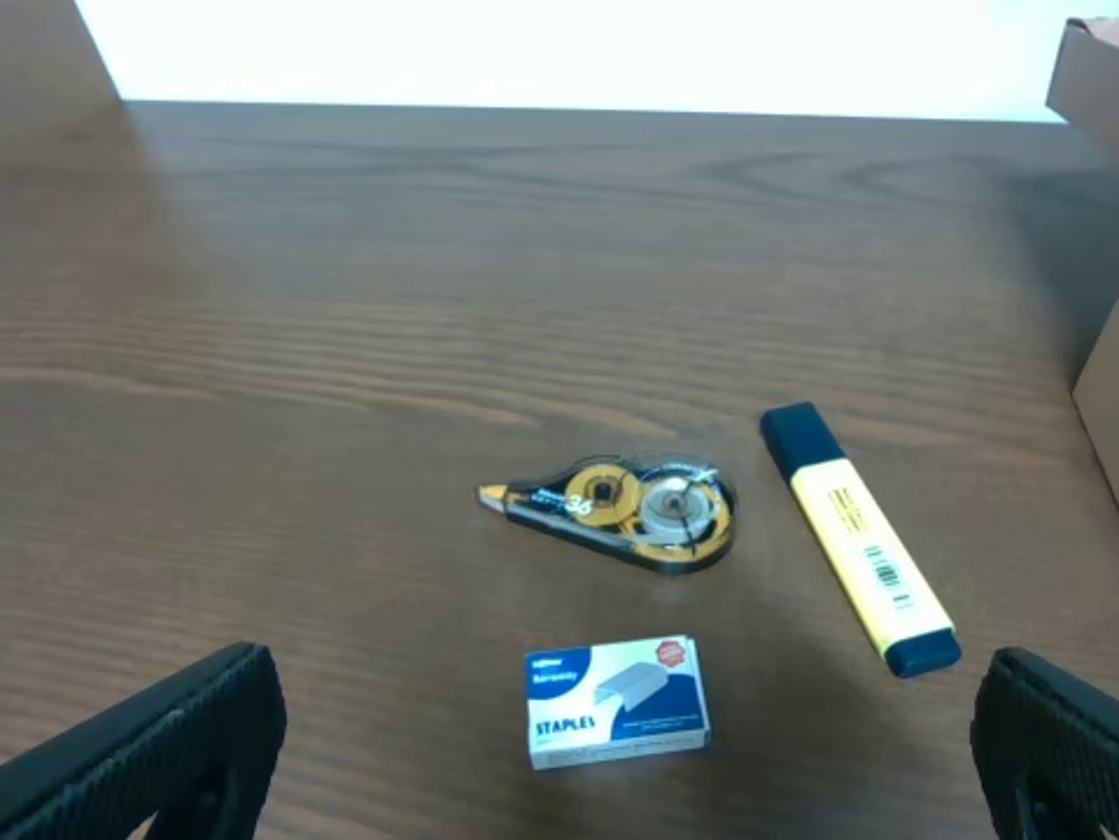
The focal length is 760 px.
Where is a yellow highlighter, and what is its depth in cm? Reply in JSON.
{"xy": [908, 626], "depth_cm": 23.9}
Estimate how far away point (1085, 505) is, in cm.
28.9
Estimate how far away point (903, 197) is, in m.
0.469
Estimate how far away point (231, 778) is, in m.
0.085
